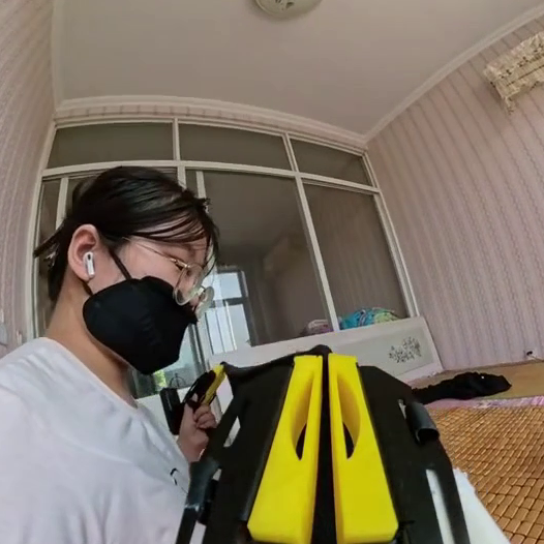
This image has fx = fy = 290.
[request] What depth would a depth sensor at the camera report for the spot at (420, 350)? Measure in meters. Tell me briefly.
[reply] Estimated at 2.40 m.
[request] Looking at this photo, is the spot at (391, 295) farther from the camera than the spot at (457, 281)? Yes or no?
[reply] yes
[request] depth of the spot at (390, 258)
Measure in meters. Tell me briefly.
[reply] The depth is 2.90 m.
[request] How long would a straight line from the spot at (422, 106) to the spot at (390, 258) be? Measure in meters. Tell me briefly.
[reply] Around 1.64 m, point to point.
[request] How far off is the spot at (422, 106) from whoever took this picture? Measure in meters. Tell me briefly.
[reply] It's about 2.54 m away.
[request] What is the distance between the camera and the spot at (382, 303)? Measure in meters. Tell me briefly.
[reply] That's 2.78 m.
[request] The spot at (435, 342) is how far from the camera? Measure in meters. Tell me briefly.
[reply] Close to 2.49 m.
